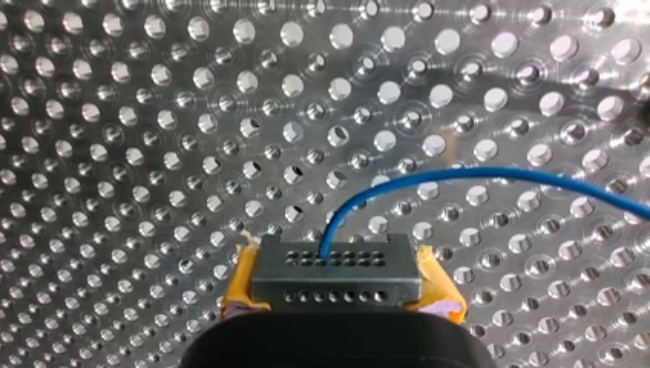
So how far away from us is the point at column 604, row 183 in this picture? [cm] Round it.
18 cm.
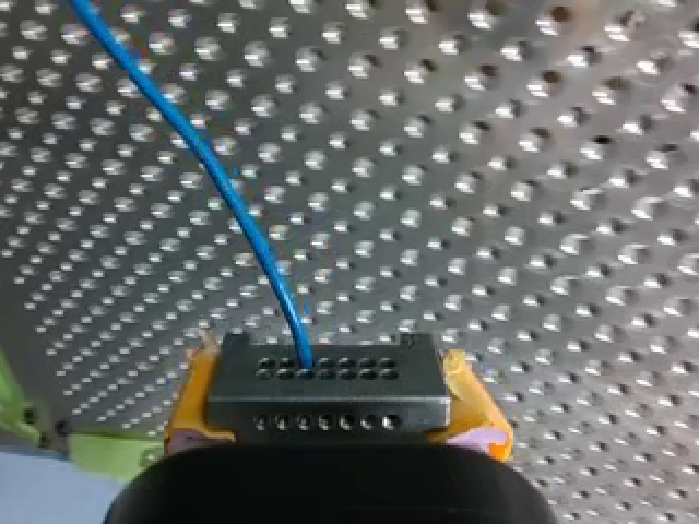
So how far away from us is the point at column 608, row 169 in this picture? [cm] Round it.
23 cm.
